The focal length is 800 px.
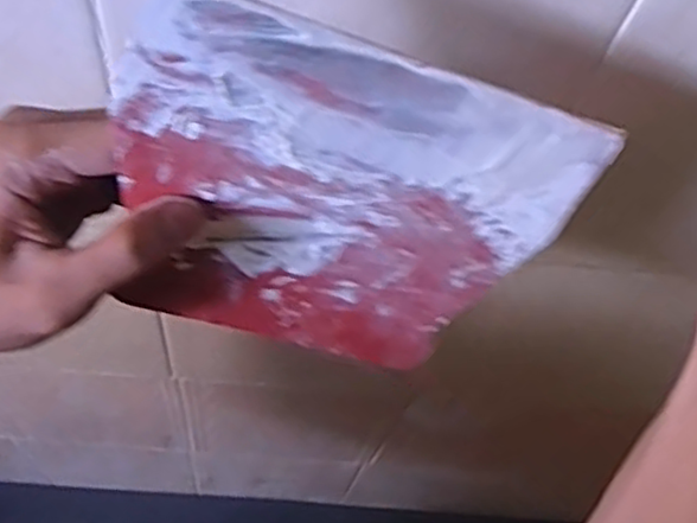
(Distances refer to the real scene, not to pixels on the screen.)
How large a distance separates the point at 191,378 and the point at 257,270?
0.41 m

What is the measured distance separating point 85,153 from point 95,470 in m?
0.85

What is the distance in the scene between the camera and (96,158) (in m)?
0.27

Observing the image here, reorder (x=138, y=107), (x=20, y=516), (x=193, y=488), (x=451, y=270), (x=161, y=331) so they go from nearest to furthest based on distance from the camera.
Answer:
1. (x=138, y=107)
2. (x=451, y=270)
3. (x=161, y=331)
4. (x=193, y=488)
5. (x=20, y=516)

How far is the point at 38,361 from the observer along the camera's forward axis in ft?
2.14

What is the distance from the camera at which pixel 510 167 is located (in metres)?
0.30

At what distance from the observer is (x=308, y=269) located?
1.029 feet

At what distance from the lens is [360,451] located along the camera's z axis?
89.6 centimetres

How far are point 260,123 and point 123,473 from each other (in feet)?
2.89

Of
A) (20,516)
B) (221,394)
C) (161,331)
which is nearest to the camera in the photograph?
(161,331)

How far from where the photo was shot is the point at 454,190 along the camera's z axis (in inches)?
11.81

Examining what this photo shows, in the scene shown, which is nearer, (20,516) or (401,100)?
(401,100)

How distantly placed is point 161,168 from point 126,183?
1.4cm

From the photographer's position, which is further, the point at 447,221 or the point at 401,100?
the point at 447,221

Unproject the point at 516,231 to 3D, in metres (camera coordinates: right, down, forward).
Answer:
(0.066, -0.012, 0.317)

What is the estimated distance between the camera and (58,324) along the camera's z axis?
0.912ft

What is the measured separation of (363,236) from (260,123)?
0.06 meters

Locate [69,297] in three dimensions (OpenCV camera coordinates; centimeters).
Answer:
(-9.6, 1.2, 27.0)

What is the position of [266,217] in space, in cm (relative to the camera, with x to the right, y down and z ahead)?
(-3.1, -1.6, 29.7)

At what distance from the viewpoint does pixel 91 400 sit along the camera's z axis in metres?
0.76

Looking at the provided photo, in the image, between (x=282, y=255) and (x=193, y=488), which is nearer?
(x=282, y=255)

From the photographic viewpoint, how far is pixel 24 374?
68.0cm

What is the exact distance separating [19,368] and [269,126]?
0.49m
